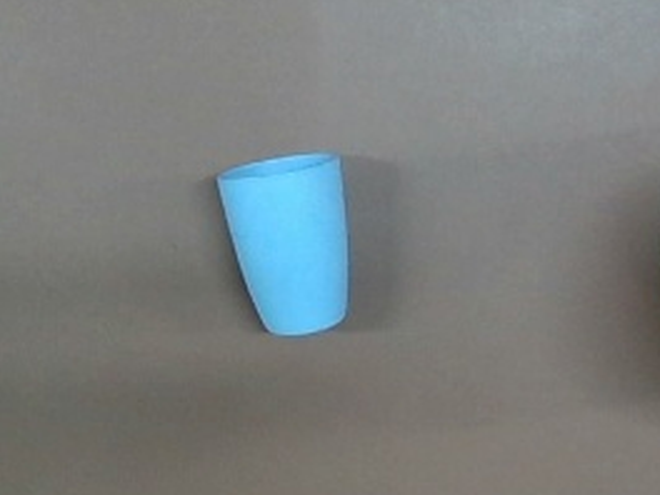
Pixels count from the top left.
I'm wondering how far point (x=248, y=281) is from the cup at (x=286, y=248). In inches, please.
2 inches.
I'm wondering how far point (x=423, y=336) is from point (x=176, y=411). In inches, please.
7 inches.
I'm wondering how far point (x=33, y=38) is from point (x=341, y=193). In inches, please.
9 inches.
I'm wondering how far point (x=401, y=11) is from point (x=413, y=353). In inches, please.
9 inches.
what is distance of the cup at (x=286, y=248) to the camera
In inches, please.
24 inches.
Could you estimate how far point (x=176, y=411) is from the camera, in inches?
27 inches.
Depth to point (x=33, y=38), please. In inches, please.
26 inches.
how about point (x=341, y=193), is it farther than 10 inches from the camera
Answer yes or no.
Yes.
